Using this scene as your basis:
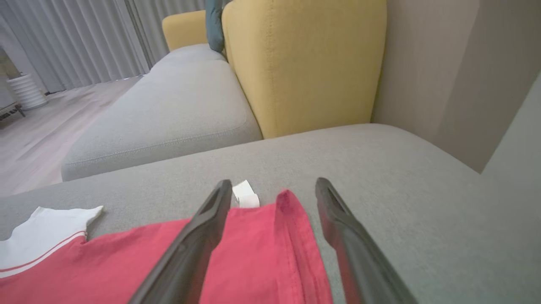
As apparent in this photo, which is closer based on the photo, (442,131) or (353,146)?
(353,146)

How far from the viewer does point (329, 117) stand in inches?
21.69

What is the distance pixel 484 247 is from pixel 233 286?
262 millimetres

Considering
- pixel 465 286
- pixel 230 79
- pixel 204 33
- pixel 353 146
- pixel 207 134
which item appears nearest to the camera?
pixel 465 286

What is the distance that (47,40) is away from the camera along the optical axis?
262.5cm

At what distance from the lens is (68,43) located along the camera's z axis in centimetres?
271.6

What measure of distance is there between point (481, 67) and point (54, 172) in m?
1.816

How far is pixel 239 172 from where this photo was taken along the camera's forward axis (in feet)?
1.109

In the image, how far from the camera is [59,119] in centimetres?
192.2

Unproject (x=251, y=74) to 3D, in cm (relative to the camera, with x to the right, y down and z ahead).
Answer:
(-5.4, -26.9, 58.8)

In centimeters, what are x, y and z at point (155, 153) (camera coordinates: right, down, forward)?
(-30.5, -4.1, 55.0)

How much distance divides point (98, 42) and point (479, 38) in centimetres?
401.7

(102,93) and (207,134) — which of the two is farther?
(102,93)

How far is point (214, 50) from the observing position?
1703mm

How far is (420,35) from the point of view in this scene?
1.370ft

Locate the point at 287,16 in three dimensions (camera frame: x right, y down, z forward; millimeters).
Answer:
(33, -304, 408)

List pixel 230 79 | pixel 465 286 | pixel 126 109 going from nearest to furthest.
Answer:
pixel 465 286 → pixel 126 109 → pixel 230 79

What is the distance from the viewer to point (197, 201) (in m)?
0.287

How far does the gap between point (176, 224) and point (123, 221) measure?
0.274 feet

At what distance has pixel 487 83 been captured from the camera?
1.284ft

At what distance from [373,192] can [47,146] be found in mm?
2118

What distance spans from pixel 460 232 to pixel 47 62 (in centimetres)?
449.5

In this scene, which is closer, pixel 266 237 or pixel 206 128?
pixel 266 237
